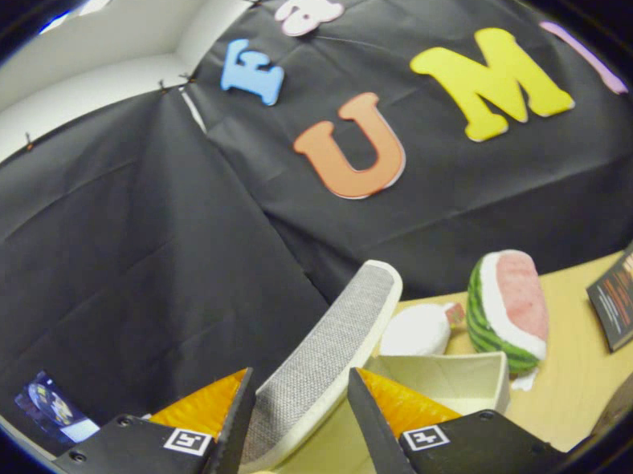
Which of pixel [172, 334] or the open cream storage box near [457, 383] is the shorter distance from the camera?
The open cream storage box near [457, 383].
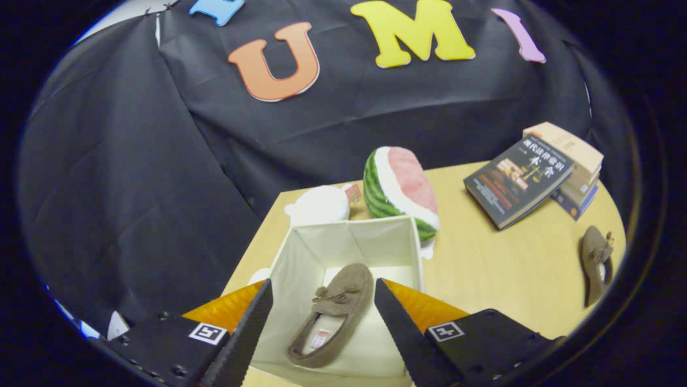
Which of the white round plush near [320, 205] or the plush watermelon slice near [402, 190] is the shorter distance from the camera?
The plush watermelon slice.
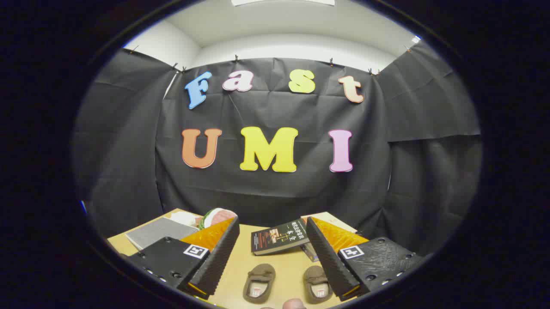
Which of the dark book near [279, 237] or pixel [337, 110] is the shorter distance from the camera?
The dark book near [279, 237].
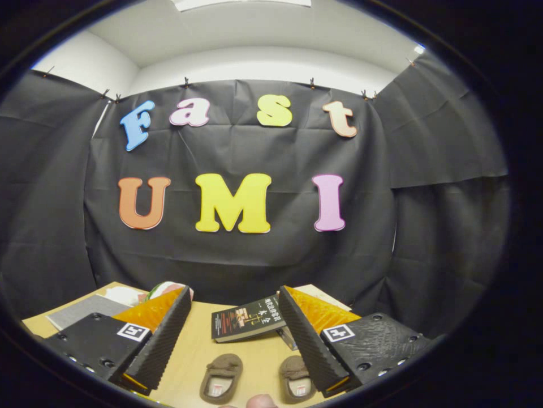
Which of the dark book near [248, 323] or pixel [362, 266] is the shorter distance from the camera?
The dark book near [248, 323].
